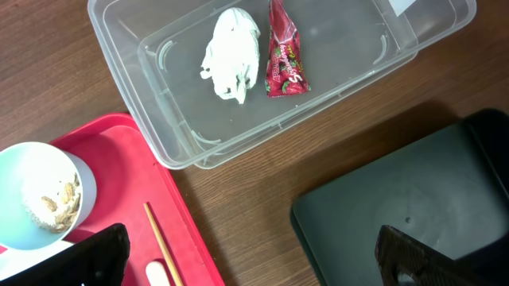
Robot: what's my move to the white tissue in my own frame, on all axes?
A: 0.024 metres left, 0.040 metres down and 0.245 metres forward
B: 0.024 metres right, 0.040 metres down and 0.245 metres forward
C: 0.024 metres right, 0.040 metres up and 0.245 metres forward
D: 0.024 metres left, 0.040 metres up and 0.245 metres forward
D
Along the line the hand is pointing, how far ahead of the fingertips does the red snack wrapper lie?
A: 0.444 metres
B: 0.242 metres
B
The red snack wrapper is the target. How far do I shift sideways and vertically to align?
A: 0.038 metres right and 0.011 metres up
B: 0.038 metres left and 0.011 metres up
A
